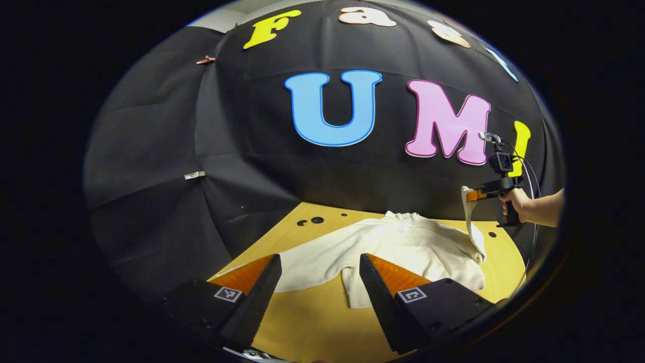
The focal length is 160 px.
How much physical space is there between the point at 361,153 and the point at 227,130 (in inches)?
25.22

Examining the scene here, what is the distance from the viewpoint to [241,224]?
2.537 feet

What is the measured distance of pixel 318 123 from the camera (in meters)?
0.552

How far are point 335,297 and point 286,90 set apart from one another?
77.7 cm

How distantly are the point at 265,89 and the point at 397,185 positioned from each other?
704 mm

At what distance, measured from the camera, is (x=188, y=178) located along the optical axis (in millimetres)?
557

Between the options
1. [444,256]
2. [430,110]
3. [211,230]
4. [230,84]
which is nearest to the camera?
[444,256]

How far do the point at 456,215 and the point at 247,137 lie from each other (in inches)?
42.76

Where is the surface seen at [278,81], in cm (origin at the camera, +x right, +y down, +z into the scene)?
(-17.0, -46.4, 50.4)

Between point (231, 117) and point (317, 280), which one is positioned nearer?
point (317, 280)

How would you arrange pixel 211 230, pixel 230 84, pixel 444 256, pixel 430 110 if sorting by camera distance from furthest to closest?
pixel 211 230 > pixel 230 84 > pixel 430 110 > pixel 444 256

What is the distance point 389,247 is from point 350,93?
597 millimetres

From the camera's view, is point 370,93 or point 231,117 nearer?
point 370,93

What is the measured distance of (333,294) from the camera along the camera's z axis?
1.034 ft

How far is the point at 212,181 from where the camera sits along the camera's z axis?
2.193 feet

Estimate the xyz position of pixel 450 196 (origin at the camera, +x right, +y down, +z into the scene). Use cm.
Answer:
(54.5, 5.7, 51.9)

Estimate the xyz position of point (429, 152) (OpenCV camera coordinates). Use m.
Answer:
(0.380, -0.130, 0.469)

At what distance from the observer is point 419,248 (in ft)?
1.409

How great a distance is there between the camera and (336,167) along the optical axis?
64.4 centimetres

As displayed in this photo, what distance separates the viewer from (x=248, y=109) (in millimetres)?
602

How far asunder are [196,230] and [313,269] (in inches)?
23.95

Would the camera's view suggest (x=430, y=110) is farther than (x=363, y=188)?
No

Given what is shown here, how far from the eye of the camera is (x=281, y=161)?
708 mm
